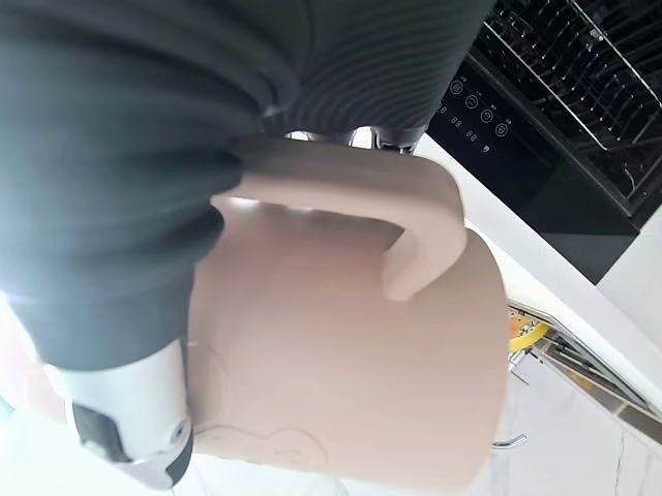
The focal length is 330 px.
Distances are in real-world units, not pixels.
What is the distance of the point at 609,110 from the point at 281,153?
544mm

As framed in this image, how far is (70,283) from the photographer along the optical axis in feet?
0.168

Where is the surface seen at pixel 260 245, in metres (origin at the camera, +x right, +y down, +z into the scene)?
(-0.017, -0.006, 0.104)

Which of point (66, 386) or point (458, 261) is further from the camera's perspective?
point (458, 261)

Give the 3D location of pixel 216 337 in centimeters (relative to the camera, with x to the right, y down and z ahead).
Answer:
(-2.8, 2.1, 9.5)

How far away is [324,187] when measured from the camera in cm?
6.4

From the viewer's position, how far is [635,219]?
425 millimetres

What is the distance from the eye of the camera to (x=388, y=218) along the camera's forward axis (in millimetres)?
67

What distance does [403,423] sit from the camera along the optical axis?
0.090 m

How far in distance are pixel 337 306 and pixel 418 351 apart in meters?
0.026

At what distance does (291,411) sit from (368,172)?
68 mm

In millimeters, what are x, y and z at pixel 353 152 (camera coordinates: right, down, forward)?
(8, -24, 68)

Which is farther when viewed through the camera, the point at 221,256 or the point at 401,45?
the point at 221,256

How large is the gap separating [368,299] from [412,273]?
0.020m

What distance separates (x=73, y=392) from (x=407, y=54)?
96 mm

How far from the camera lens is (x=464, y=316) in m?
0.098

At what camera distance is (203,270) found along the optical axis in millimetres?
101

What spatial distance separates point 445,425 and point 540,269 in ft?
1.284

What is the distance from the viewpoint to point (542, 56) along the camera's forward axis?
40.2cm

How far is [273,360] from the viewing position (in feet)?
0.306

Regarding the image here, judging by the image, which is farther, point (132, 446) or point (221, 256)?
point (221, 256)
